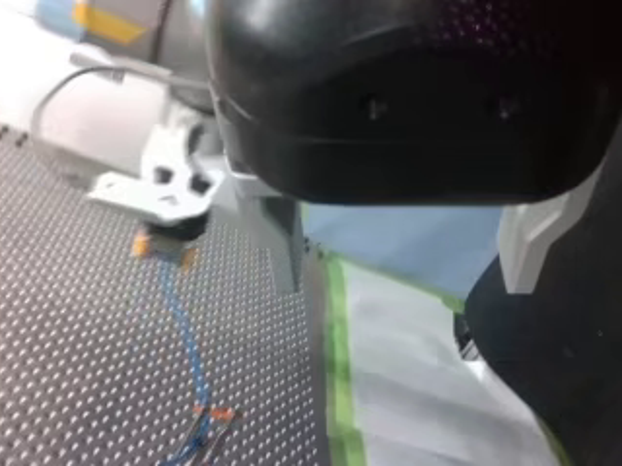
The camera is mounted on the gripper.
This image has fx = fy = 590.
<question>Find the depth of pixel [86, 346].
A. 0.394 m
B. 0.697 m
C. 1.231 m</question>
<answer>B. 0.697 m</answer>
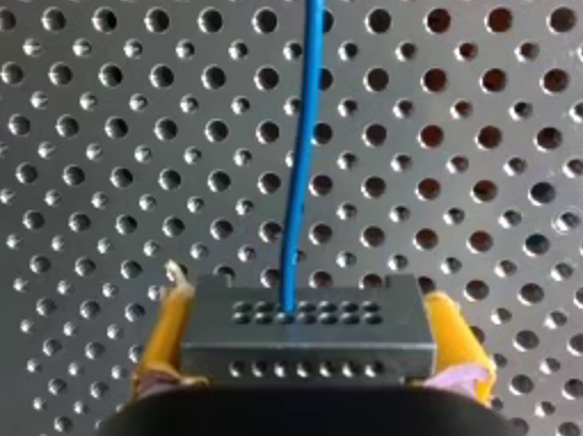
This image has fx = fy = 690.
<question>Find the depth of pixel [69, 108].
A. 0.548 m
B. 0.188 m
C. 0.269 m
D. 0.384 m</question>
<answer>C. 0.269 m</answer>
